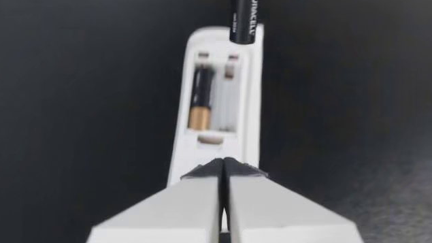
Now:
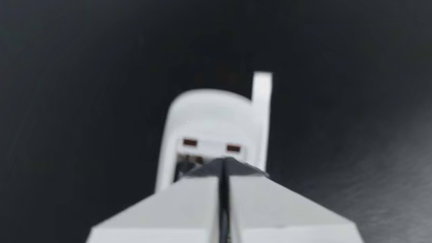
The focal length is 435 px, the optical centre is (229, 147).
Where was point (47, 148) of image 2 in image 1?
[104, 66]
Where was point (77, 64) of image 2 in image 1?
[125, 10]
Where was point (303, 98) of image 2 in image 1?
[287, 30]
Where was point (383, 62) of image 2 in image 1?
[345, 6]
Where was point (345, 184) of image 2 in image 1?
[319, 86]
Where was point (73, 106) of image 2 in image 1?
[123, 38]
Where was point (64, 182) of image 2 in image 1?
[117, 88]
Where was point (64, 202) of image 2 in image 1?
[117, 100]
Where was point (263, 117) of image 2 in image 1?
[259, 43]
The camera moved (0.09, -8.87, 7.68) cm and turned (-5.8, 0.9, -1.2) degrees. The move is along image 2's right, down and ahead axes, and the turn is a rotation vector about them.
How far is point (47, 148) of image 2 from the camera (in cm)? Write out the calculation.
Same point in image 1: (104, 66)
Lens distortion: small
Corrected for the turn = (104, 66) rotated by (5.8, -0.9, 1.2) degrees = (96, 16)
Parallax in y = 16 - 148 = -132 px
Pixels from centre = 16 - 147 = -131 px
Depth = (focal length × move down - pixels from centre × move ahead) / parallax = (435 × (-8.87) - (-131) × 7.68) / (-132) = (-3858.45 - (-1006.08)) / (-132) = -2852.37 / (-132) = 21.6 cm
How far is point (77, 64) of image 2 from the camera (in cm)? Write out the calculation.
Same point in image 1: (125, 10)
Lens distortion: small
Corrected for the turn = (125, 10) rotated by (5.8, -0.9, 1.2) degrees = (117, -43)
Parallax in y = -43 - 64 = -107 px
Pixels from centre = -43 - 147 = -190 px
Depth = (focal length × move down - pixels from centre × move ahead) / parallax = (435 × (-8.87) - (-190) × 7.68) / (-107) = (-3858.45 - (-1459.2)) / (-107) = -2399.25 / (-107) = 22.4 cm
